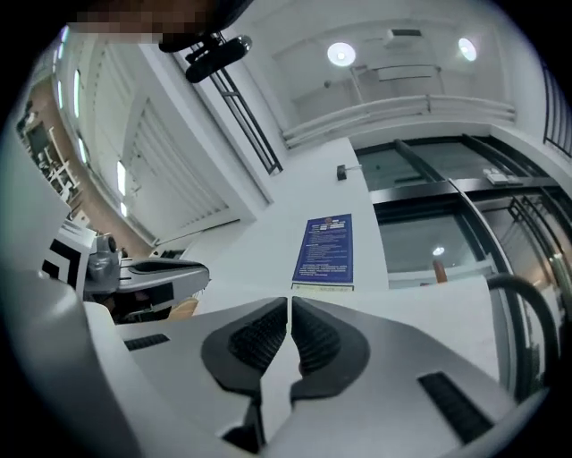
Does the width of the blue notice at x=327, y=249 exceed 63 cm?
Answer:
no
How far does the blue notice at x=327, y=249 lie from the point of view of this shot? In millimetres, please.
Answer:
711 mm
